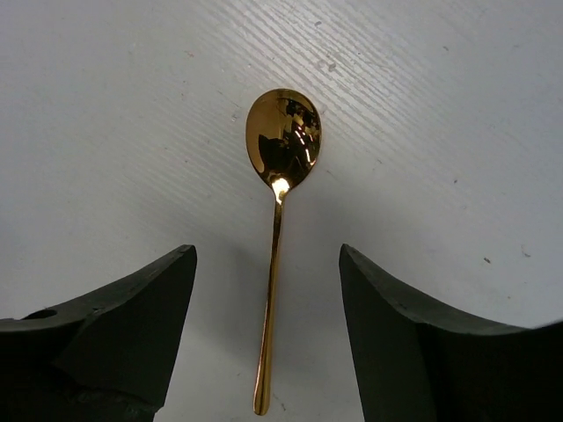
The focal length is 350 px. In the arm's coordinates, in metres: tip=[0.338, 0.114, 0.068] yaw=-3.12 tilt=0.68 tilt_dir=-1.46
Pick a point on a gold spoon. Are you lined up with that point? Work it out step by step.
Gold spoon: at (282, 122)
Going straight down, the gripper lands at: (277, 225)
Error right in the image ≈ 0.003 m
Error up in the image ≈ 0.058 m
Image right, in the arm's axes = (cos(yaw), sin(yaw)) = (cos(-3.12), sin(-3.12)) = (-1.000, -0.022)
Image up, in the arm's axes = (-sin(yaw), cos(yaw)) = (0.022, -1.000)
Move = error right × image right + error up × image up = 0.003 × (-1.000, -0.022) + 0.058 × (0.022, -1.000) = (-0.002, -0.058) m
Target = tip + move = (0.338, 0.114) + (-0.002, -0.058) = (0.336, 0.056) m
Distance to move = √((-0.002)² + (-0.058)²) = 0.058 m
Lined up (within 0.02 m)? 0.058 ≥ 0.02, so no
